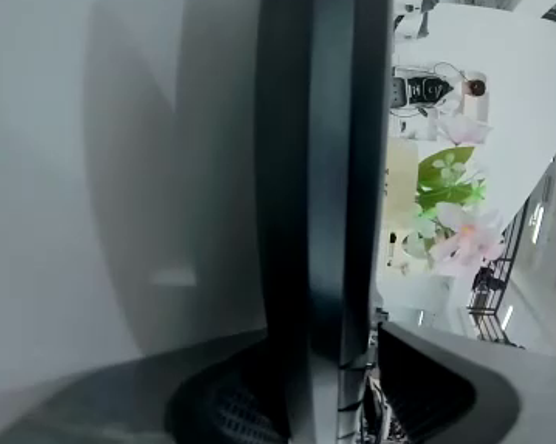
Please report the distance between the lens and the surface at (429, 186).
0.22 metres.
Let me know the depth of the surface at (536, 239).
3.69 metres.
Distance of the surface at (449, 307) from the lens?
3.64 metres.
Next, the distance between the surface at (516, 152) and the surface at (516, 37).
1.45 metres.
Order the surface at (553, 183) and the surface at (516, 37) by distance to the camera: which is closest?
The surface at (516, 37).
